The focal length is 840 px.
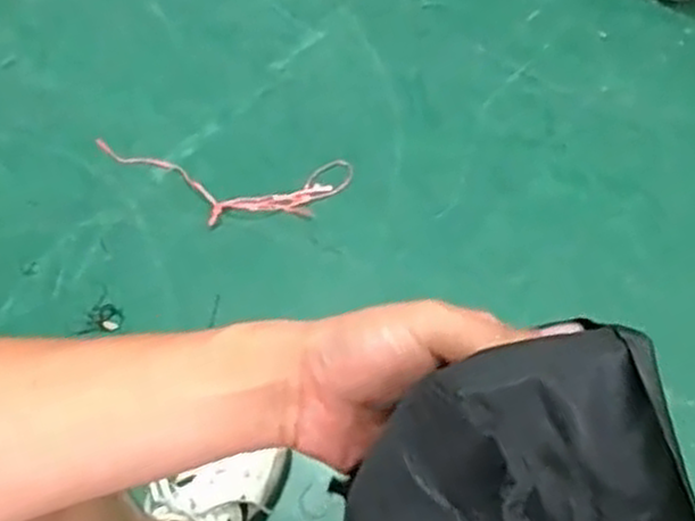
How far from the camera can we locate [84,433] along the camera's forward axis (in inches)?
14.14

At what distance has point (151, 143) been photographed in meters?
1.225

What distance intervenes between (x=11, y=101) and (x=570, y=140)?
2.748 feet

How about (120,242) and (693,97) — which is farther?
(693,97)

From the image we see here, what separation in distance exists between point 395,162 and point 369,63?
22.3 centimetres

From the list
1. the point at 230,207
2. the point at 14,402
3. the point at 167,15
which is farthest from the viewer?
the point at 167,15

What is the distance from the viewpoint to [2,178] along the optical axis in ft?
3.897

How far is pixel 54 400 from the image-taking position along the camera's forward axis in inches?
14.11

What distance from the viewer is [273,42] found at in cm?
136.4

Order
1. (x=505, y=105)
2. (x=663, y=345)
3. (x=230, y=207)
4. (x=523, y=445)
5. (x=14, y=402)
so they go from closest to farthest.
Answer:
(x=523, y=445) → (x=14, y=402) → (x=663, y=345) → (x=230, y=207) → (x=505, y=105)

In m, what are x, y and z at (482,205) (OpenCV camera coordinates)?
(0.189, -0.077, 1.171)

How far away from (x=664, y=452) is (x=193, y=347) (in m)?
0.201

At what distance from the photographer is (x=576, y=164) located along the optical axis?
1218 millimetres

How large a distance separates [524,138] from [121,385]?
3.201ft

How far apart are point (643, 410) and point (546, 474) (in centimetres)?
4.4

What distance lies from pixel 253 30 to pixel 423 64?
0.294m

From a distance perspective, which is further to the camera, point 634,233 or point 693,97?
point 693,97

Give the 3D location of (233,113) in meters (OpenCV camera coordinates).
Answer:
(-0.172, -0.222, 1.262)

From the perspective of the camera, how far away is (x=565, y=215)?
3.837 ft

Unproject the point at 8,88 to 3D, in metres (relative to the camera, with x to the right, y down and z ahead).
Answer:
(-0.520, -0.264, 1.283)

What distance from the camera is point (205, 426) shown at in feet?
1.222

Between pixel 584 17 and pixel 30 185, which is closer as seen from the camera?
pixel 30 185

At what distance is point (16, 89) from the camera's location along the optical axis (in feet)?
4.170
